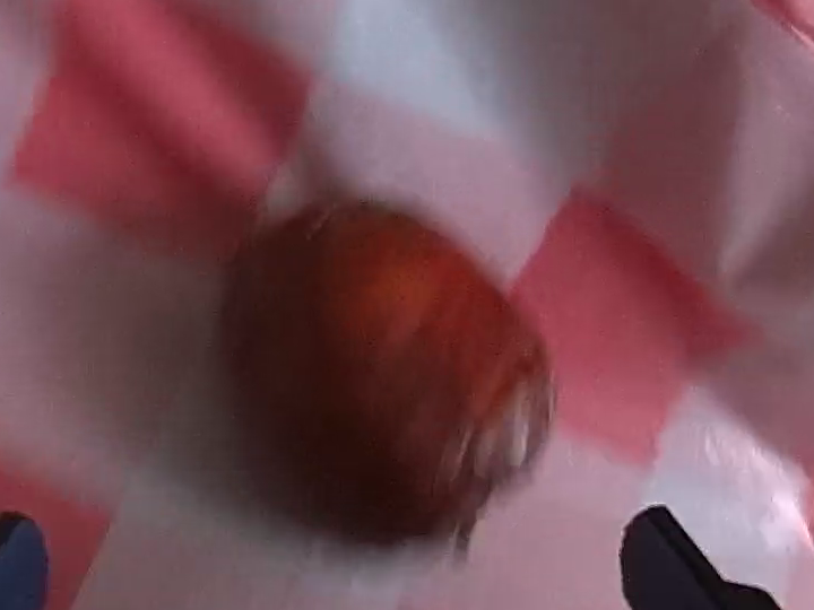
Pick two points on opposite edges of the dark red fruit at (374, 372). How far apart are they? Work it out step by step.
True size ≈ 6.8 cm
Edge pixels: (238, 248), (504, 491)
Apparent size = √((504 − 238)² + (491 − 248)²) = 360 px
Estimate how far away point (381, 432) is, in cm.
11.5
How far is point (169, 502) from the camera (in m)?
0.139
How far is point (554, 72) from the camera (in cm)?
11.8
